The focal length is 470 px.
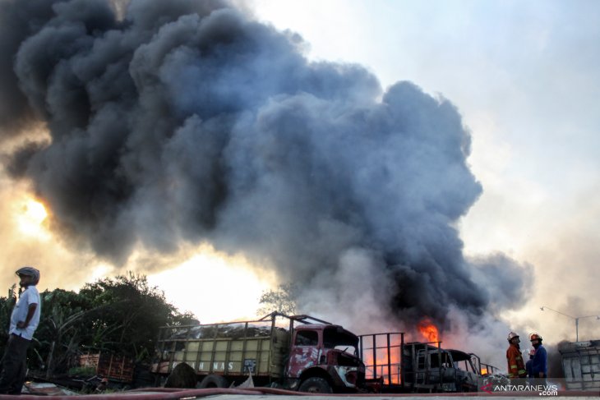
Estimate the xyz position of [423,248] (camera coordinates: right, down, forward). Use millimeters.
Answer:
(7278, 2853, 27359)

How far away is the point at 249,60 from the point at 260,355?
2847 centimetres

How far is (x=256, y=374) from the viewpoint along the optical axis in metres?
13.2

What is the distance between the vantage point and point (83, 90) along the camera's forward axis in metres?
41.4

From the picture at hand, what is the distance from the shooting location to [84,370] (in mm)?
18922

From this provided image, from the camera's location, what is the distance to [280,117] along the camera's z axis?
31672 millimetres

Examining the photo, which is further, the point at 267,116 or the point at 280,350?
the point at 267,116

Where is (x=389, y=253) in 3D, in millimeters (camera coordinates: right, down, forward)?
(5328, 3192, 27781)

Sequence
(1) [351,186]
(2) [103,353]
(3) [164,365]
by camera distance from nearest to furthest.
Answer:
(3) [164,365]
(2) [103,353]
(1) [351,186]

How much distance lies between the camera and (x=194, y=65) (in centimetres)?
3641

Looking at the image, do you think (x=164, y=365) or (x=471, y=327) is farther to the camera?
(x=471, y=327)

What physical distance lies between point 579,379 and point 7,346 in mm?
17865

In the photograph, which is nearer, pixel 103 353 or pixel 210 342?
pixel 210 342

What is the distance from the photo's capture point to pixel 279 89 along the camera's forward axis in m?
36.9

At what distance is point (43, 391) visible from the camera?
363 inches

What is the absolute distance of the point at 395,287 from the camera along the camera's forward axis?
25422 mm

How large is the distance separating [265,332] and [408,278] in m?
13.9

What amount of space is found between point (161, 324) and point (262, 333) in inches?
569

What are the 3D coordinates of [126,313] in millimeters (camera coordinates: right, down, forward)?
(-9463, 6174, 25312)

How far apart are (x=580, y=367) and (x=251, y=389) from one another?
15.7 m

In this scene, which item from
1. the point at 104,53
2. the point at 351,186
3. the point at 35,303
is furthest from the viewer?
the point at 104,53

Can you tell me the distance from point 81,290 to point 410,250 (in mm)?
21990

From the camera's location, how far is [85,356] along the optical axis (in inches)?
882
